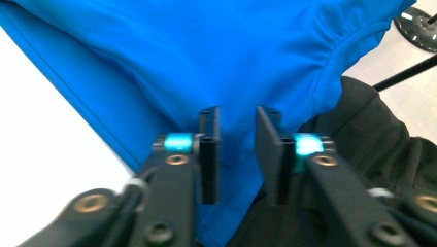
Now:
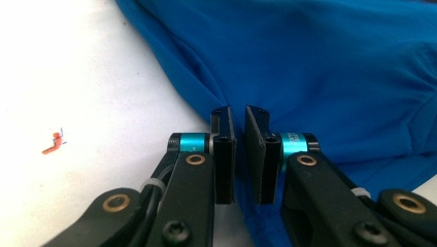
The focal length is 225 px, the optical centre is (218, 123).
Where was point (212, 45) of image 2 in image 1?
out of view
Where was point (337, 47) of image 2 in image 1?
out of view
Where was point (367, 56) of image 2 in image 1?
out of view
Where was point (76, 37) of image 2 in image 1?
out of view
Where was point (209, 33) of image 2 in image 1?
out of view
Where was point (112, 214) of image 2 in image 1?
on the gripper
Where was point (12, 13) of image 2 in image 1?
out of view
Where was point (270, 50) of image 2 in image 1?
out of view
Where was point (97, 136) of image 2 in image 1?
out of view
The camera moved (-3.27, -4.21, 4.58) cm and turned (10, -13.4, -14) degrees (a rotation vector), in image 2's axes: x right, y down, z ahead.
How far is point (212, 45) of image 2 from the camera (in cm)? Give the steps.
Match in image 1: out of view, so can't triangulate
Depth ~ 13.7 cm
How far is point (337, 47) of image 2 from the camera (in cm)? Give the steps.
Match in image 1: out of view, so can't triangulate
Depth ~ 15.7 cm
